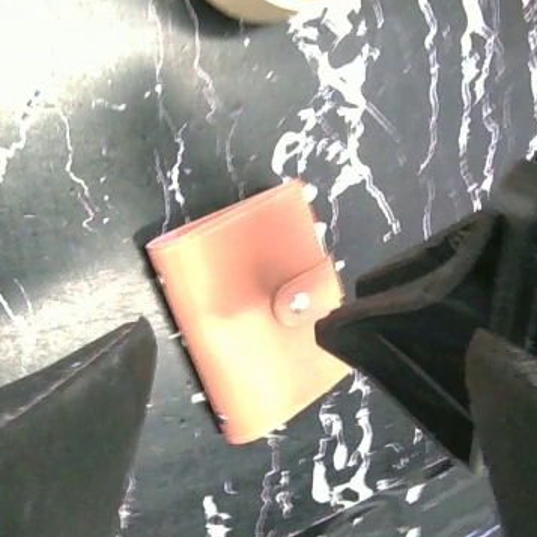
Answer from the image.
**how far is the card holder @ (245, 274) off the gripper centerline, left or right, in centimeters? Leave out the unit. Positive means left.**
2.9

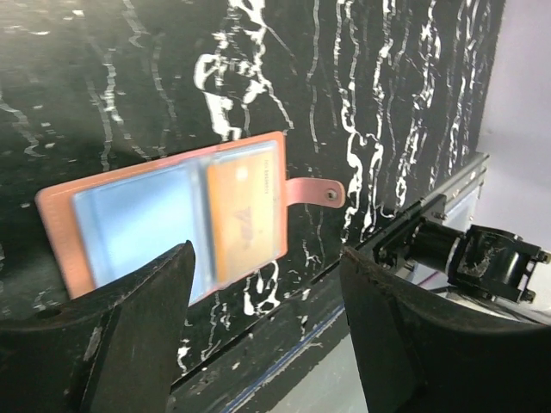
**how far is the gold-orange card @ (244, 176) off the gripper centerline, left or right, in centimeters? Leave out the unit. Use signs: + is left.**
1.6

